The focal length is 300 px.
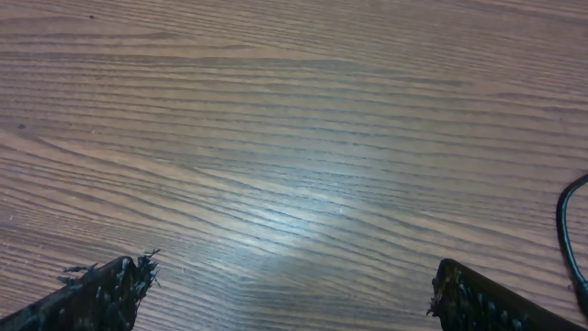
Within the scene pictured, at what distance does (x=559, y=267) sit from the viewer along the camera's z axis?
217mm

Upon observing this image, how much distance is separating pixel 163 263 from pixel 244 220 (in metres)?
0.07

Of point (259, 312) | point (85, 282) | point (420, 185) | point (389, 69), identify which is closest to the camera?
point (85, 282)

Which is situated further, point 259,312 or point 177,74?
point 177,74

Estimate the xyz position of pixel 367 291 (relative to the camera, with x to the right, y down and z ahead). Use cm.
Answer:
(5.5, 9.1, 21.4)

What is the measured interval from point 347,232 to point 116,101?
0.22m

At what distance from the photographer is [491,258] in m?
0.22

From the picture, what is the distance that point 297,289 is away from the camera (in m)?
0.21

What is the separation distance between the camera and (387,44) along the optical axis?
0.27 metres

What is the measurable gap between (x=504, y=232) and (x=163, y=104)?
29.3 cm

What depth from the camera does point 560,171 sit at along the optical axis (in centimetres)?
23.6

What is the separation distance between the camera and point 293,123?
0.25 m

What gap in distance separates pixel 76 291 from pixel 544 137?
0.32 metres

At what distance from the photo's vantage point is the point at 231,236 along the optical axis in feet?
0.74

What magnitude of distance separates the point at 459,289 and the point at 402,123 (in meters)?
0.19

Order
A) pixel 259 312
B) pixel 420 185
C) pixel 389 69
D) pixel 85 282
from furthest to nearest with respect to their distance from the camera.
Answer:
1. pixel 389 69
2. pixel 420 185
3. pixel 259 312
4. pixel 85 282

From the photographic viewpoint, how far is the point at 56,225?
229 millimetres

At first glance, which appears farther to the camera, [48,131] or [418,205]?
[48,131]

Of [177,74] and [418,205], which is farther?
[177,74]

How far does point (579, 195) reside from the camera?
231 mm

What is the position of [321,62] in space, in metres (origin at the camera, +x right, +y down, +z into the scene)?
(0.026, -0.091, 0.265)

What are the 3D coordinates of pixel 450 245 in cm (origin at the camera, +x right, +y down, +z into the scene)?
(11.9, 6.1, 22.2)

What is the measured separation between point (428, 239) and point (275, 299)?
12.2 centimetres
